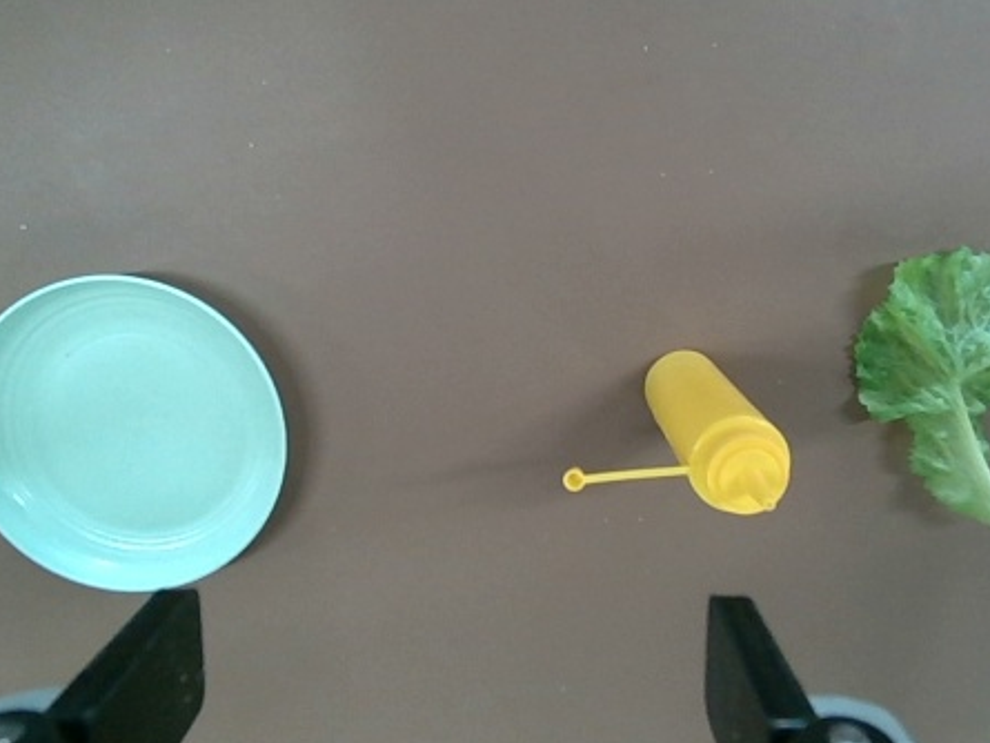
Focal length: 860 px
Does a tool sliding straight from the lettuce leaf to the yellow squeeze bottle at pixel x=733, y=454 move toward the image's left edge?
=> yes
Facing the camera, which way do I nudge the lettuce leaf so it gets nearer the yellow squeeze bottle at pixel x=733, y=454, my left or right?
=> right
